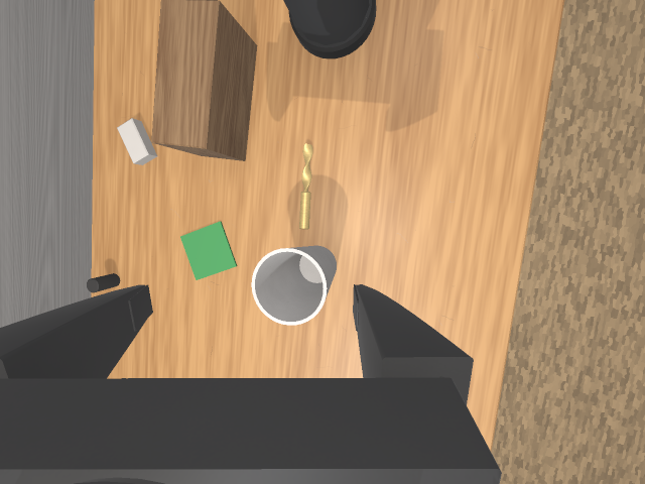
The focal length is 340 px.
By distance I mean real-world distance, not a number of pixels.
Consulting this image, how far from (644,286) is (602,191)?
0.326 metres

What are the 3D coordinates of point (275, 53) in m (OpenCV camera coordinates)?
(-0.052, -0.211, 0.381)

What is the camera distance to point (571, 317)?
1.107 metres

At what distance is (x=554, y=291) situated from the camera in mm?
1110

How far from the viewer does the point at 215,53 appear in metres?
0.306

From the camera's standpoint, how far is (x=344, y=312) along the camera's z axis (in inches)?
15.53

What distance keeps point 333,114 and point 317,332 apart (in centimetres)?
24.9

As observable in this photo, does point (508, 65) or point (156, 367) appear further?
point (156, 367)

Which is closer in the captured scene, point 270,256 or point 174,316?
point 270,256

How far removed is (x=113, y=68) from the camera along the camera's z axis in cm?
42.4

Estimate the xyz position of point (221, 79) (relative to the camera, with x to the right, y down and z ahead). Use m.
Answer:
(-0.096, -0.154, 0.322)

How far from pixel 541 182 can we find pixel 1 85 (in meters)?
1.313

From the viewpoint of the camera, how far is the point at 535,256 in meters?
1.111

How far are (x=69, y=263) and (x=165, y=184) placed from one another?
0.379 meters

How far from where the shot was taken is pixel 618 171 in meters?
1.042

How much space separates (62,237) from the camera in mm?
629

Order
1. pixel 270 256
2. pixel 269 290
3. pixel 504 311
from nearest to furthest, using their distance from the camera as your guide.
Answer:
pixel 270 256 → pixel 269 290 → pixel 504 311
